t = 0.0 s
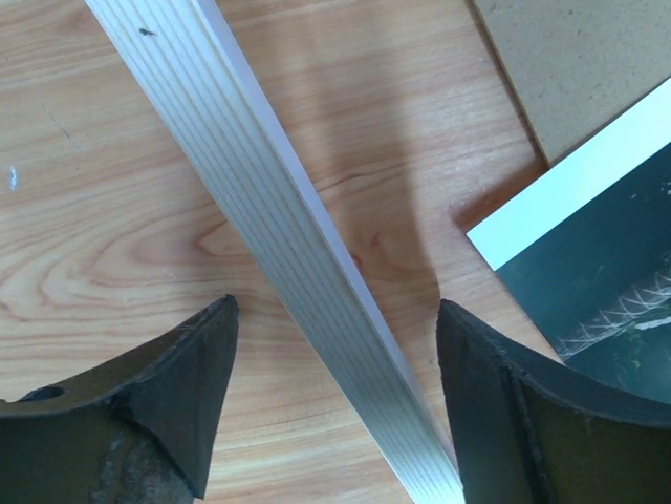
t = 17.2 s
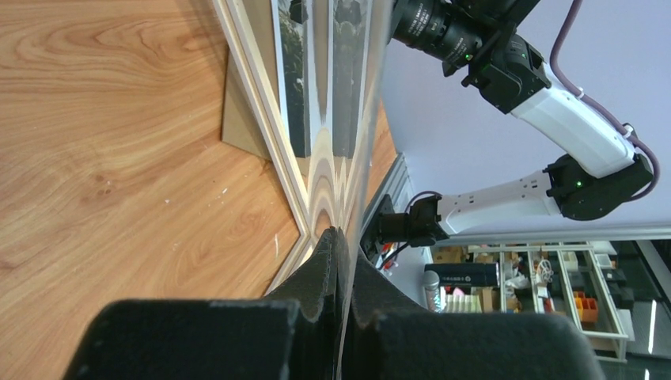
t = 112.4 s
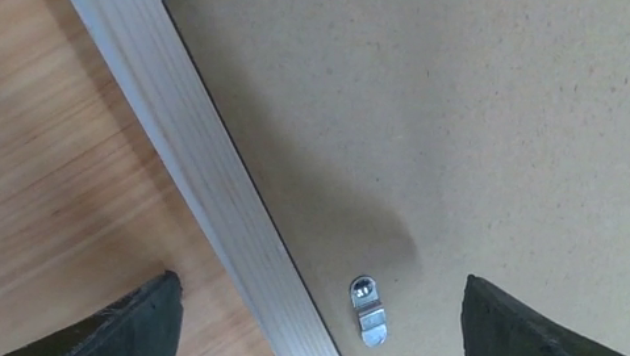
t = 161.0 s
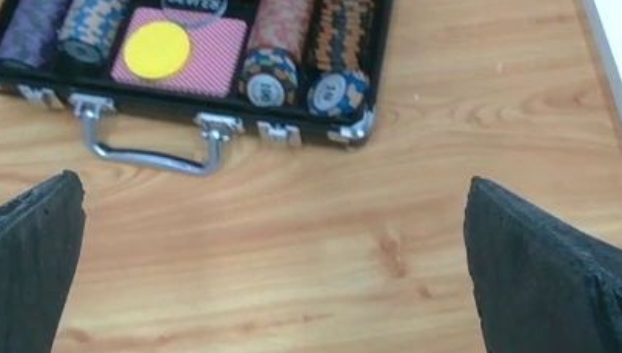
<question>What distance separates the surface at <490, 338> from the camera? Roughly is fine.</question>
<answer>Its depth is about 136 millimetres.</answer>
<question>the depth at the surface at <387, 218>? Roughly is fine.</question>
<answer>Estimated at 454 millimetres.</answer>
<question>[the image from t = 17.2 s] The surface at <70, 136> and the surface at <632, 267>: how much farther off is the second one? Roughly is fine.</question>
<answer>I'd say 3845 millimetres.</answer>
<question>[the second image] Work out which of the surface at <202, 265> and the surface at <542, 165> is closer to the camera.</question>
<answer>The surface at <202, 265>, it seems.</answer>
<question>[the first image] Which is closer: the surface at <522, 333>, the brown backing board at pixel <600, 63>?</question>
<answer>The brown backing board at pixel <600, 63>.</answer>
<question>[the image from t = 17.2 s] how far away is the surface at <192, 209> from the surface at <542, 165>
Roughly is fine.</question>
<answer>Around 861 millimetres.</answer>
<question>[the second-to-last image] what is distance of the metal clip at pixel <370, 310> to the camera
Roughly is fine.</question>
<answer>The camera is 172 millimetres from the metal clip at pixel <370, 310>.</answer>
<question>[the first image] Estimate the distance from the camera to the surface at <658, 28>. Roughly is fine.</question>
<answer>It's roughly 124 millimetres from the lens.</answer>
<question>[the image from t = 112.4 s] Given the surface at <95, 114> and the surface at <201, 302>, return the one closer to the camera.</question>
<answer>The surface at <95, 114> is in front.</answer>
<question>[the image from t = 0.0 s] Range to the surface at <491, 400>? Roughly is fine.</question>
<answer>The camera is 94 millimetres from the surface at <491, 400>.</answer>
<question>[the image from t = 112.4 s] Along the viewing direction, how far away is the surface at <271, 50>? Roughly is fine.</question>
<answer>Around 141 millimetres.</answer>
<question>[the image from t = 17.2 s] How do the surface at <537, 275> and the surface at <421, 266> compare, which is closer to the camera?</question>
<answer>Looks like the surface at <421, 266>.</answer>
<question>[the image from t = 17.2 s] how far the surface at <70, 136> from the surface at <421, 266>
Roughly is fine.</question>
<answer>The distance is about 913 millimetres.</answer>
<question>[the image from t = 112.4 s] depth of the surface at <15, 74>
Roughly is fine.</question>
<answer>About 124 millimetres from the camera.</answer>
